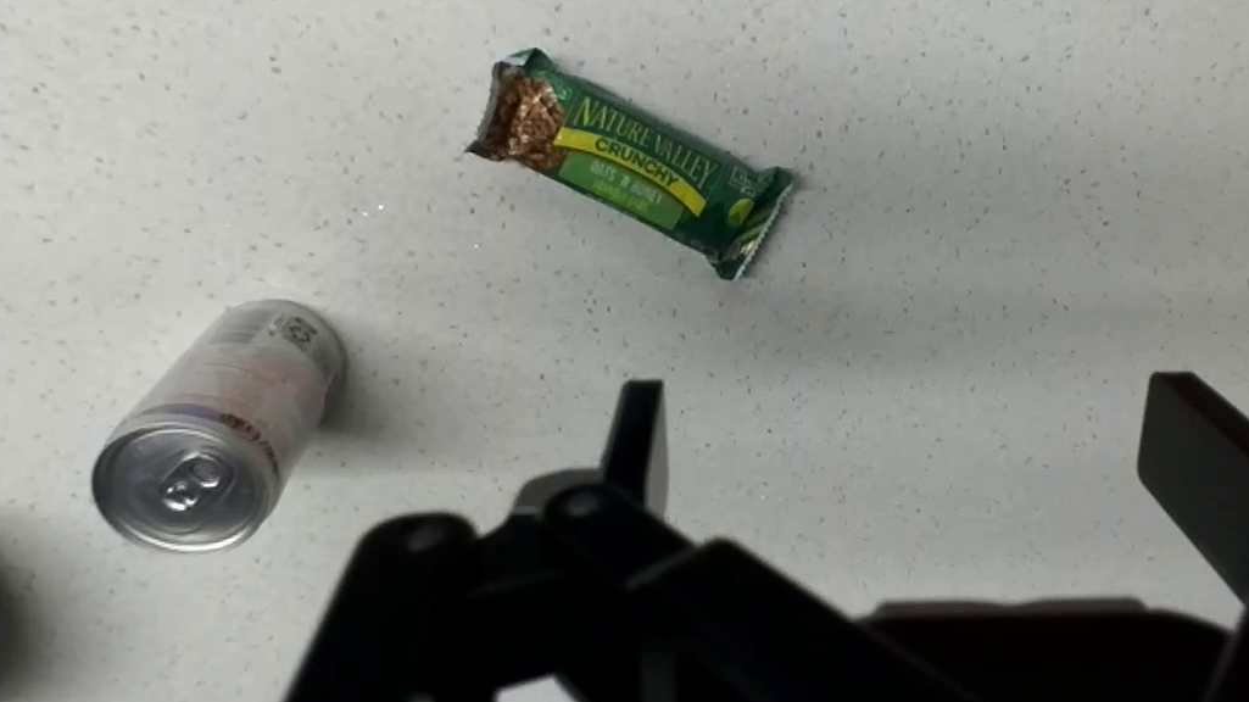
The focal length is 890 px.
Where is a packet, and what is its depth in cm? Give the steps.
Pixel: (631, 166)
Opposite edges: (488, 95), (770, 231)
Apparent size = √((770 - 488)² + (231 - 95)²) = 313 px
Actual size ≈ 13.1 cm
Distance = focal length · actual size / apparent size = 890 · 13.1 / 313 = 37.2 cm
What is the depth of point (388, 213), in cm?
37.7
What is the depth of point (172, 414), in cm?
29.2
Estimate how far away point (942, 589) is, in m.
0.51
